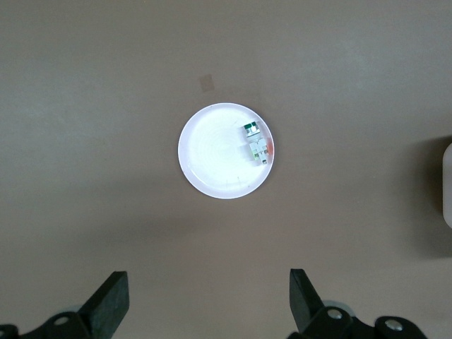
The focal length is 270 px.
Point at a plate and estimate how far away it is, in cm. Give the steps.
Location: (217, 162)
Edges: (178, 151), (273, 151)
Size in the image = 273 − 178 = 95 px
Physical size ≈ 18.6 cm
Distance = focal length × physical size ÷ size in the image = 270 × 18.6 ÷ 95 = 52.9 cm
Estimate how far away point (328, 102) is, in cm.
52.4
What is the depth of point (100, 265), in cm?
59.4
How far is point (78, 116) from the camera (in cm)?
53.8
